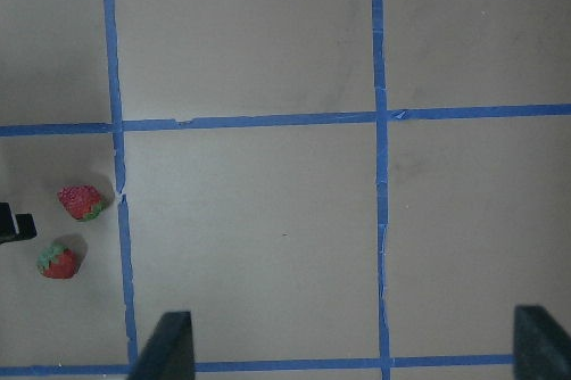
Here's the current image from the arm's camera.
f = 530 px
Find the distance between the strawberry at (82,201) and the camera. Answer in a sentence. Its depth is about 46.7 cm.
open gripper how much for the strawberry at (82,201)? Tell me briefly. Somewhere near 3.5 cm.
